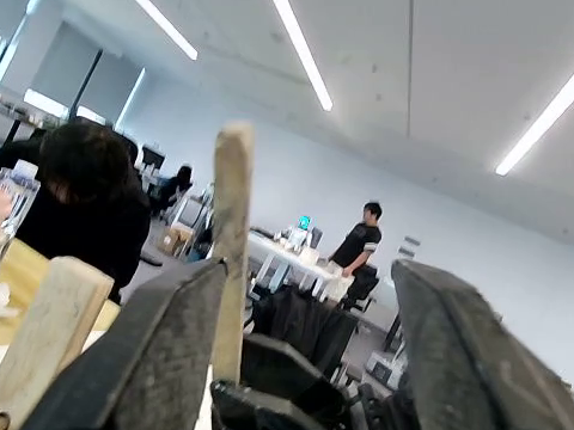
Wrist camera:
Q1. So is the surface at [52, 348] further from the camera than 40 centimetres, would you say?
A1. No.

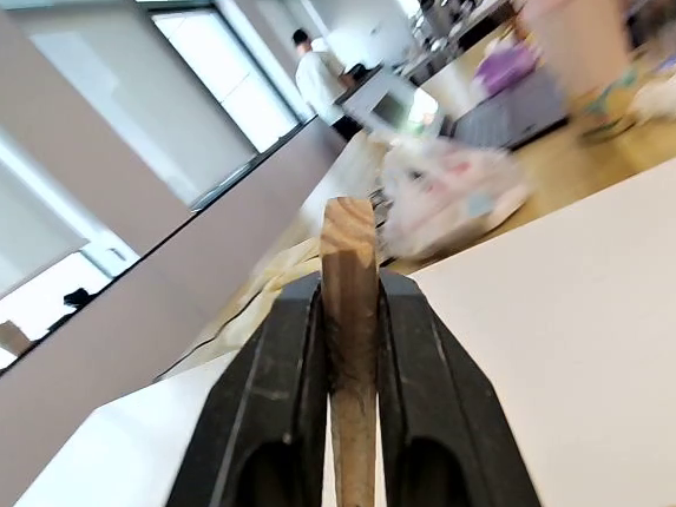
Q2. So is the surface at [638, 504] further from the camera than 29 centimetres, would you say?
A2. No.

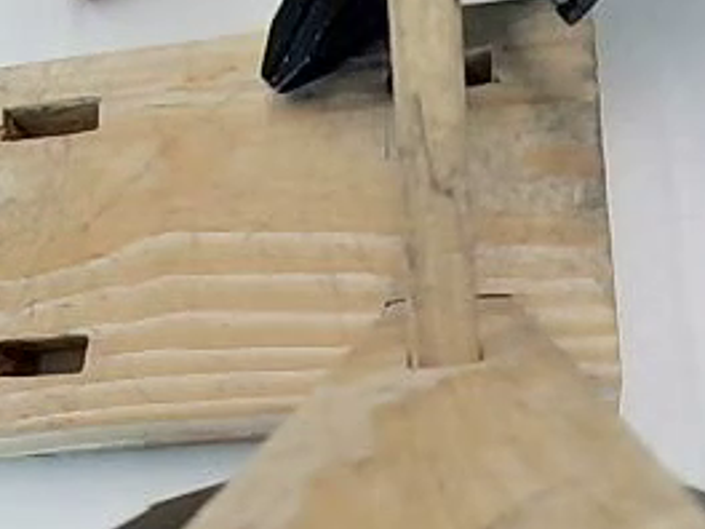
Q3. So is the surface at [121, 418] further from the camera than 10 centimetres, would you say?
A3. Yes.

